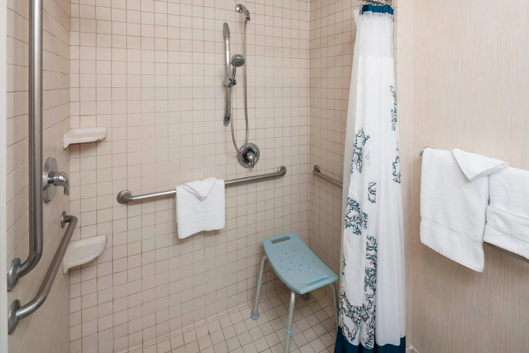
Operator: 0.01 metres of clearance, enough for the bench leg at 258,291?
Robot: no
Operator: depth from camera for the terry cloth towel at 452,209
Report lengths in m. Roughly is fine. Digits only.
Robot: 1.4
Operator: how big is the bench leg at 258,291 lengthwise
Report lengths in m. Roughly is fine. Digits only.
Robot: 0.4
